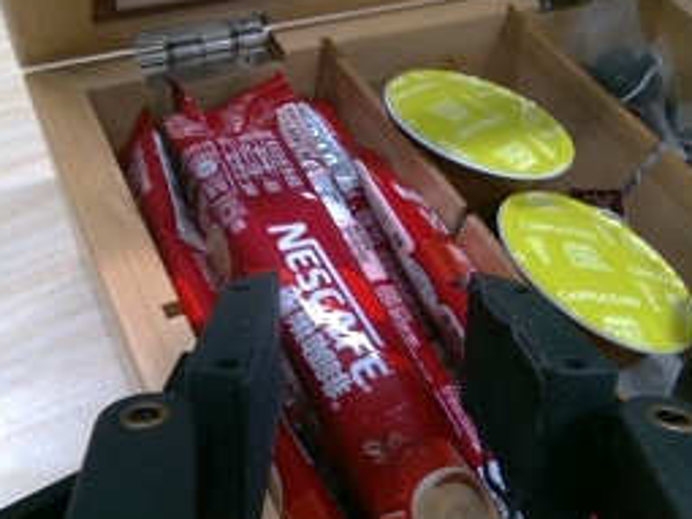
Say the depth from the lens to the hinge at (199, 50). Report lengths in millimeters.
Looks like 155 millimeters.

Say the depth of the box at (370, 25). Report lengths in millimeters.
Looks like 173 millimeters.

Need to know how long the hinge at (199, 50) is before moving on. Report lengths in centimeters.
About 3 centimeters.

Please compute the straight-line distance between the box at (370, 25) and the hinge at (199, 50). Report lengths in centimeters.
I get 5 centimeters.

